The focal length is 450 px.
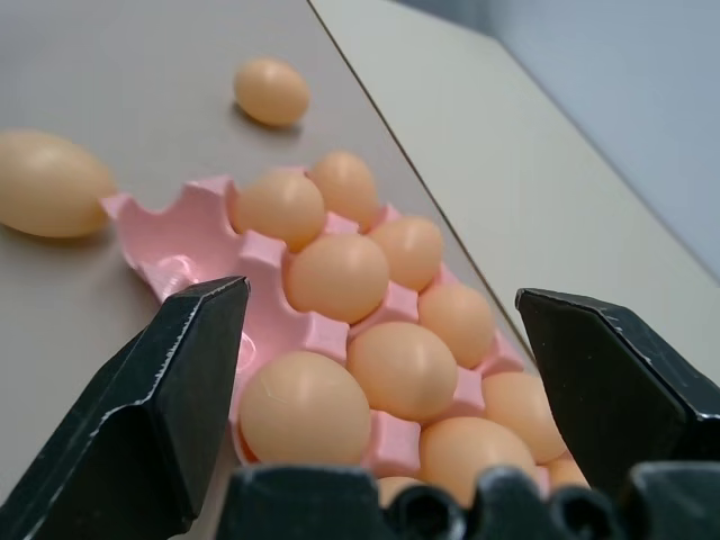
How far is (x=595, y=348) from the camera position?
73 millimetres

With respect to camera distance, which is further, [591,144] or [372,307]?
[591,144]

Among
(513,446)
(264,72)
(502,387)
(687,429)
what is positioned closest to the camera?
(687,429)

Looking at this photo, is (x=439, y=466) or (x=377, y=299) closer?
(x=439, y=466)

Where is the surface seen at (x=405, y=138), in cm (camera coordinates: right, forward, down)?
(4.2, 37.2, -10.9)

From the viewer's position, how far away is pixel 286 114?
0.28 m

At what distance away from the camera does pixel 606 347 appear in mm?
70

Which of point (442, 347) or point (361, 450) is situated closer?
point (361, 450)

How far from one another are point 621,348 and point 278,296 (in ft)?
0.44

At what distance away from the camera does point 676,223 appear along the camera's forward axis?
0.52m

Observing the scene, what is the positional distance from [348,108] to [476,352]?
0.802 feet

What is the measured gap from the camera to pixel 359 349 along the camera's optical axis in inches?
6.75

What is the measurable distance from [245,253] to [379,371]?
0.07 m

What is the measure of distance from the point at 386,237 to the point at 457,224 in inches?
4.93

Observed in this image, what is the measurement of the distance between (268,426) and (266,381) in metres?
0.01

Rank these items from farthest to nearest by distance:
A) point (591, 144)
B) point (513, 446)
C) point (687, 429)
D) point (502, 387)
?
point (591, 144), point (502, 387), point (513, 446), point (687, 429)

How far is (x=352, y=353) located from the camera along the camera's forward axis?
17.2 cm

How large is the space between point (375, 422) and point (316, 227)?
8.8cm

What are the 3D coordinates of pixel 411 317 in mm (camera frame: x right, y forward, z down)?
(24, 195, 22)

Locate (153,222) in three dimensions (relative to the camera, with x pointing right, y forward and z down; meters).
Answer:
(-0.085, 0.185, -0.019)

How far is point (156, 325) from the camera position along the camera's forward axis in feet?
0.22

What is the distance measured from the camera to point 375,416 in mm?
159

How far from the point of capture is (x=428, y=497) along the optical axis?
5.2cm
